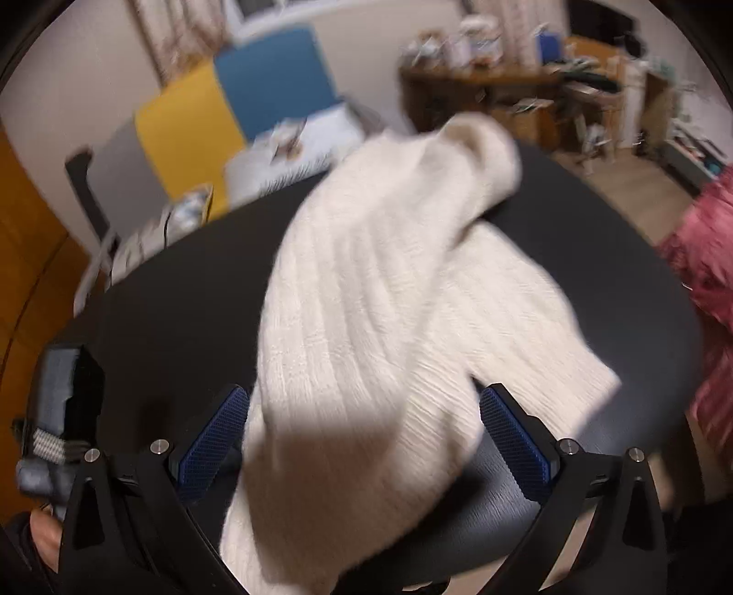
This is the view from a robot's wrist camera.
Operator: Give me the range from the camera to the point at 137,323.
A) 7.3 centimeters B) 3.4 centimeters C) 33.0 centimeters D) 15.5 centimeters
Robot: C
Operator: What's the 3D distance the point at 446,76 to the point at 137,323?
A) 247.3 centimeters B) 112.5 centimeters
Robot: B
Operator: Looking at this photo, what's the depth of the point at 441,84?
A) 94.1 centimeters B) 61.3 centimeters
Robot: A
